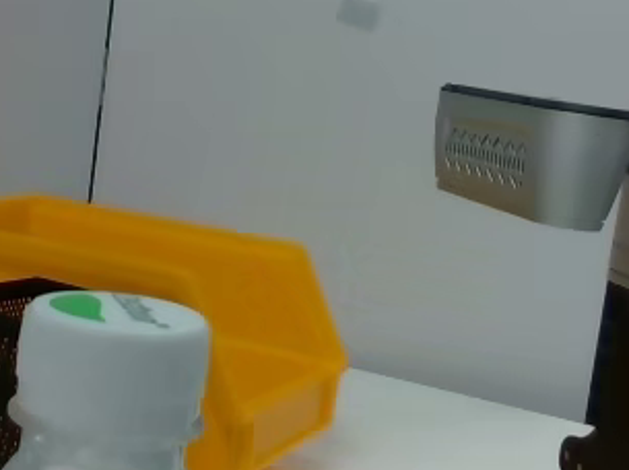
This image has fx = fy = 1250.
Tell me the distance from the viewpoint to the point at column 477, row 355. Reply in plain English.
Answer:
The depth is 92.7 centimetres.
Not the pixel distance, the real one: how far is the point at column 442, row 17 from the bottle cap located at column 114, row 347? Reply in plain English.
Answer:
That's roughly 73.7 centimetres.
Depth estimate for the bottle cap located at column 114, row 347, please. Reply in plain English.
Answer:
Approximately 19.6 centimetres.
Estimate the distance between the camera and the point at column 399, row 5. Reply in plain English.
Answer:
About 90.9 centimetres.
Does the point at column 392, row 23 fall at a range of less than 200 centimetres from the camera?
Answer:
yes
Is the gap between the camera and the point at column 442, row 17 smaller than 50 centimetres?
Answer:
no
